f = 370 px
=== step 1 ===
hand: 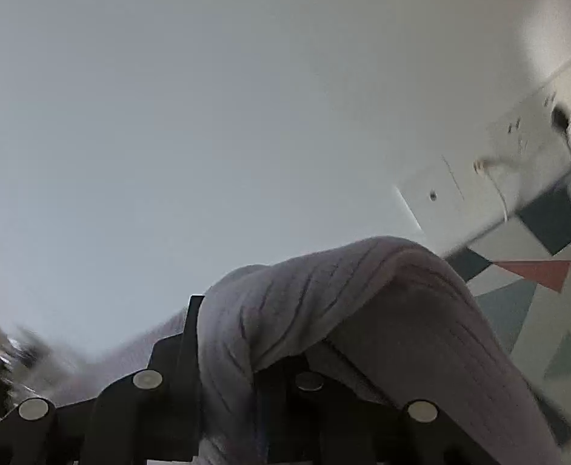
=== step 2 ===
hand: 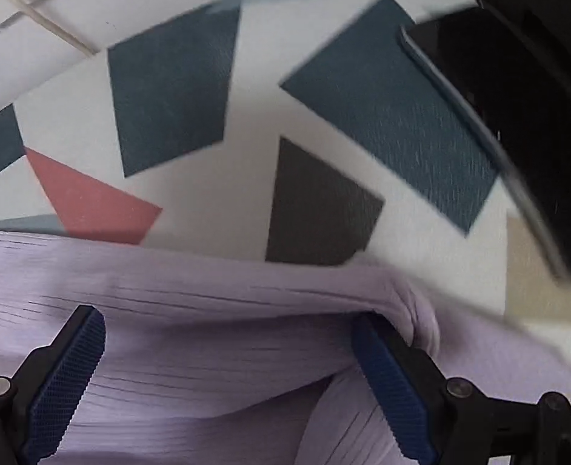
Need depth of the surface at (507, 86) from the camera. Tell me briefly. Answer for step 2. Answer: 15.9 centimetres or so.
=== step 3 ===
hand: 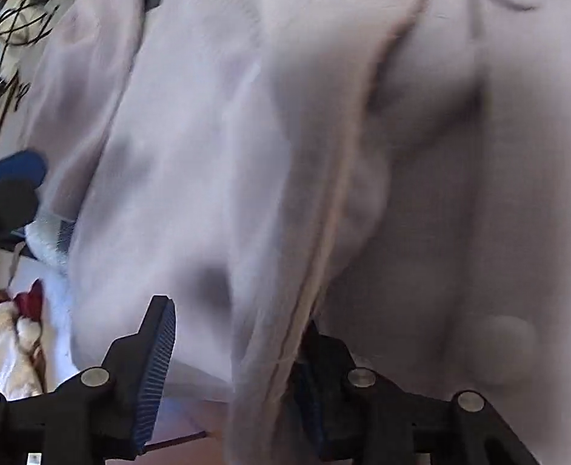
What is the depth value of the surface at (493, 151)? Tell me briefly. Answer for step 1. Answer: 47.1 centimetres or so.
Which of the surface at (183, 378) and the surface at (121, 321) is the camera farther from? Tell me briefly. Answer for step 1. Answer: The surface at (121, 321), by depth.
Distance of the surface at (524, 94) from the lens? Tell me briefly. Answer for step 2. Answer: About 15.6 centimetres.
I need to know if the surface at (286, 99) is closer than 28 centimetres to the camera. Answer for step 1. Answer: No.
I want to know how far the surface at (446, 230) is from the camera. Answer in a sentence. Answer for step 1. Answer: The camera is 54.1 centimetres from the surface at (446, 230).
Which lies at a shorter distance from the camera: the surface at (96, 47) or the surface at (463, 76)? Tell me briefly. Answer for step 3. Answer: The surface at (463, 76).
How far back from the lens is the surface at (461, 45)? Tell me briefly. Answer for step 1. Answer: Depth: 40.3 centimetres.
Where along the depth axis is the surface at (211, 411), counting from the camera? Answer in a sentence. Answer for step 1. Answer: That's 8.7 centimetres.
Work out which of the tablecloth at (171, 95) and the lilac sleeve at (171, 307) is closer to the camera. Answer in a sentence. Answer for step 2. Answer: That's the lilac sleeve.
